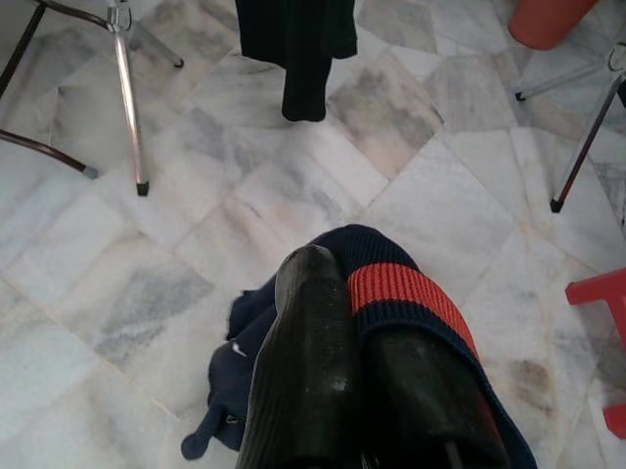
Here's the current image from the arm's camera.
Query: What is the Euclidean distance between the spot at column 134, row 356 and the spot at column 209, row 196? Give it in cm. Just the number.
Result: 38.3
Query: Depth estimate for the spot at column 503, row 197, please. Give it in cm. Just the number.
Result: 104.3
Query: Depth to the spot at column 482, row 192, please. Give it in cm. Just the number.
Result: 104.3
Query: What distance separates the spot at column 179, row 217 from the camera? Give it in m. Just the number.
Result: 0.908
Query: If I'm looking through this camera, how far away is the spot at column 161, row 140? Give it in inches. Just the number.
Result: 39.1
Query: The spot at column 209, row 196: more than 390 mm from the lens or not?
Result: Yes
